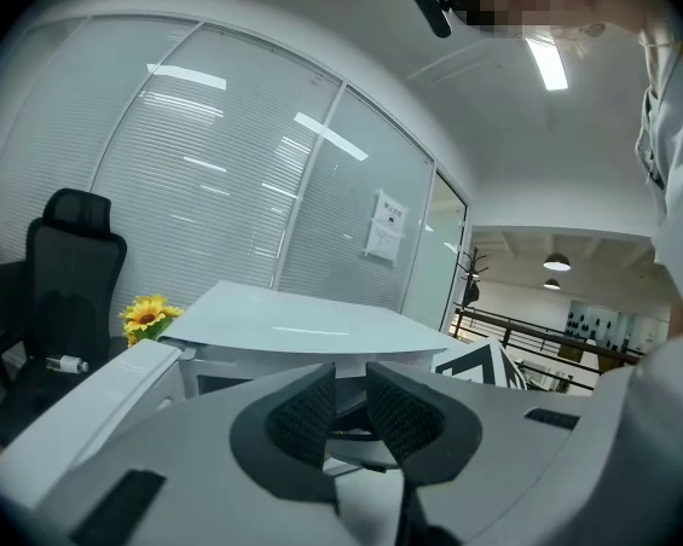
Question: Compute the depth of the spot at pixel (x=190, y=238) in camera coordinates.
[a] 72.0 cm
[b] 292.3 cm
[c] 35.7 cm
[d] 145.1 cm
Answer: [a] 72.0 cm

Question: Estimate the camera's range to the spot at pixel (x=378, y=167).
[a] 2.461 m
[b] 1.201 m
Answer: [b] 1.201 m

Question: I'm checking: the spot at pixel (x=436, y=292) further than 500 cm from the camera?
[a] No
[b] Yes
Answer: [a] No

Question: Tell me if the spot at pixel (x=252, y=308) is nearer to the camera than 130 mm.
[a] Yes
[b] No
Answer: [b] No

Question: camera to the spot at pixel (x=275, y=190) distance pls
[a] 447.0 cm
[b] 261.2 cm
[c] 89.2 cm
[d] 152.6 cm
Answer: [c] 89.2 cm

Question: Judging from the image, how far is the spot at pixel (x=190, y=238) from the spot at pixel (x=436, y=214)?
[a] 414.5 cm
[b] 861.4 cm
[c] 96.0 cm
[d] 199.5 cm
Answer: [d] 199.5 cm

